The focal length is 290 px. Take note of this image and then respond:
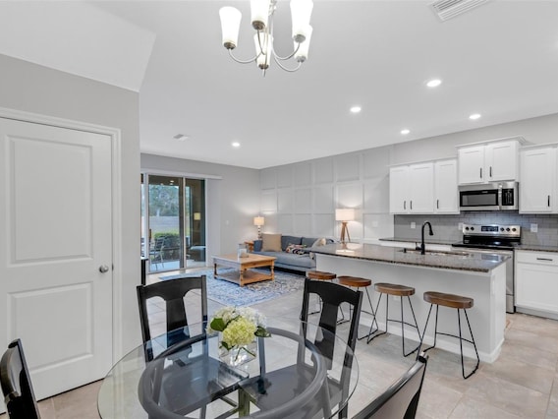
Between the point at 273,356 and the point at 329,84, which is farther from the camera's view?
the point at 329,84

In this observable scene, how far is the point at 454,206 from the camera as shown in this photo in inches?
181

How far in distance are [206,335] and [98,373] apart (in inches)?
45.5

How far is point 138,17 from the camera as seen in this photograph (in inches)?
83.2

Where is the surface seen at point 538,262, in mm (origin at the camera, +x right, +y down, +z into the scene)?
(3369, 680, 3599)

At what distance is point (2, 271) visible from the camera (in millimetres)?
2080

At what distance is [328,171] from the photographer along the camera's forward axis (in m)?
6.99

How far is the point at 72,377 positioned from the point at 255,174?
6879 mm

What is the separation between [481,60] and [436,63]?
1.29 ft

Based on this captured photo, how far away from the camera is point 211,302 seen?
4.52 m

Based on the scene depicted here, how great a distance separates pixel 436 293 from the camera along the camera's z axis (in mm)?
2724

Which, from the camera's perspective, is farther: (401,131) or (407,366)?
(401,131)

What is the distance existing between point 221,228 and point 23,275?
18.6 feet

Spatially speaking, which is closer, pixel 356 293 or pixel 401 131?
pixel 356 293

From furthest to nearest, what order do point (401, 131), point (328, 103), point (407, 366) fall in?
point (401, 131) → point (328, 103) → point (407, 366)

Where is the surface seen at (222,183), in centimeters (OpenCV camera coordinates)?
(-153, -71, 791)

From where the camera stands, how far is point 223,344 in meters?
1.45

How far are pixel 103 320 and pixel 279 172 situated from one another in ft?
20.5

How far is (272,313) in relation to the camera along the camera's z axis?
3989mm

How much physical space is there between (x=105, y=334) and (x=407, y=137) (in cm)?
526

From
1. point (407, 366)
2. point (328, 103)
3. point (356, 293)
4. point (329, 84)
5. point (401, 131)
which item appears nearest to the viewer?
point (356, 293)

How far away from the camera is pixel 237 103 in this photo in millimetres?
3660

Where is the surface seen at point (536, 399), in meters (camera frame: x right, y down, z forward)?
(1.91, 1.41, 2.06)
